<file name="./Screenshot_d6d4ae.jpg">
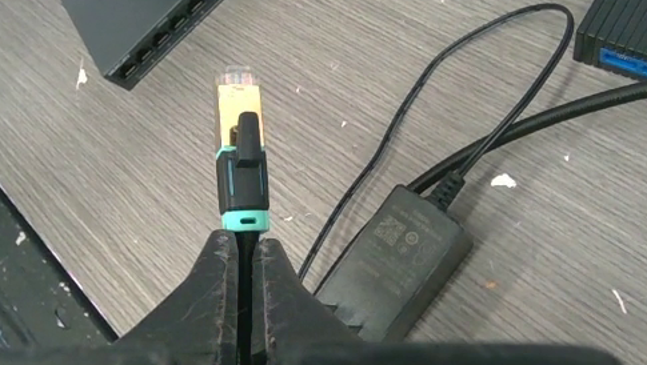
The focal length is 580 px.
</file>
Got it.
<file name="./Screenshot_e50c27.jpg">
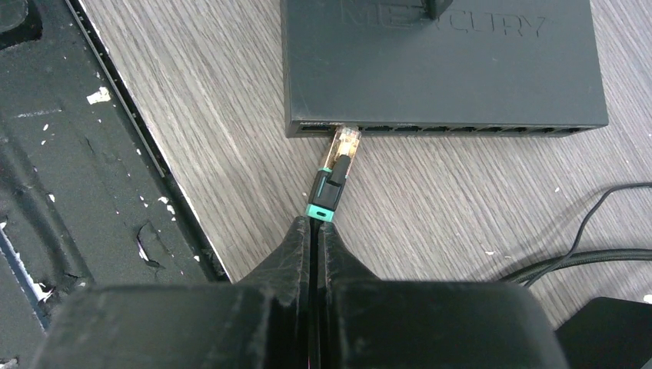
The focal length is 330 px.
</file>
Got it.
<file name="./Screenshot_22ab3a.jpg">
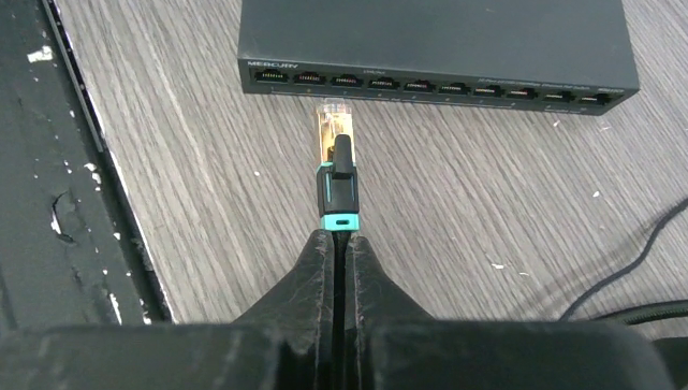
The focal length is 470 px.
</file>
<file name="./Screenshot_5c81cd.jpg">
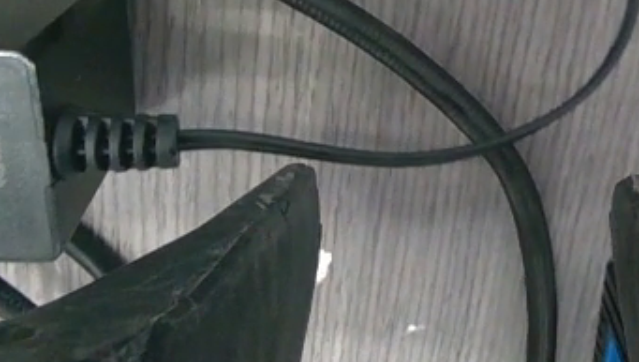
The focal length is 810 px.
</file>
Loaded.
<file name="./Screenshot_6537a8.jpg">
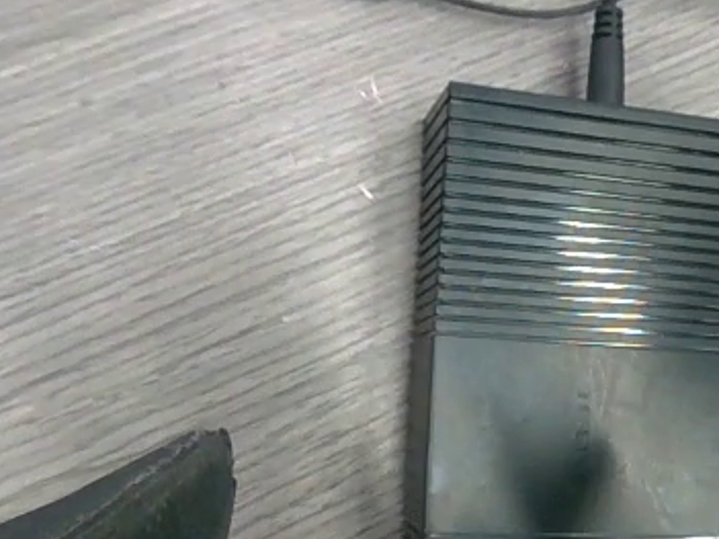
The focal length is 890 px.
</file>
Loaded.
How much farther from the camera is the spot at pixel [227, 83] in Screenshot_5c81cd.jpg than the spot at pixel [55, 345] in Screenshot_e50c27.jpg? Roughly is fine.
0.12 m
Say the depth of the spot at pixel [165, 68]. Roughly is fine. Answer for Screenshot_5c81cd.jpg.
approx. 0.15 m
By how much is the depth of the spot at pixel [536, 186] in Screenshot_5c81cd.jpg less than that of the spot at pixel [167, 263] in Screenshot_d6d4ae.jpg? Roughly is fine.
0.16 m
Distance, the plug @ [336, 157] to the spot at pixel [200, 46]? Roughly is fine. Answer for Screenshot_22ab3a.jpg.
approx. 0.09 m
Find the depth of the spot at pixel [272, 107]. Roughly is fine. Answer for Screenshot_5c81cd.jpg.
approx. 0.16 m
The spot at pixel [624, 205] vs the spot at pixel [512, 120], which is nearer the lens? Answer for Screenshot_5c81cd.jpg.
the spot at pixel [624, 205]
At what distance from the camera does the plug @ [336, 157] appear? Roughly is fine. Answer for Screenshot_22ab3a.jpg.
approx. 0.14 m
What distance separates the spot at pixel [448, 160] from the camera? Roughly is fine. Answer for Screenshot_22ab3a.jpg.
approx. 0.19 m
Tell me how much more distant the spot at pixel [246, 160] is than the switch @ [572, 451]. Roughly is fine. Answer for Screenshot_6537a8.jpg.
approx. 0.03 m
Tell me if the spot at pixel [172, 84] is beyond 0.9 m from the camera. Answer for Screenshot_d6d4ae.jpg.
no
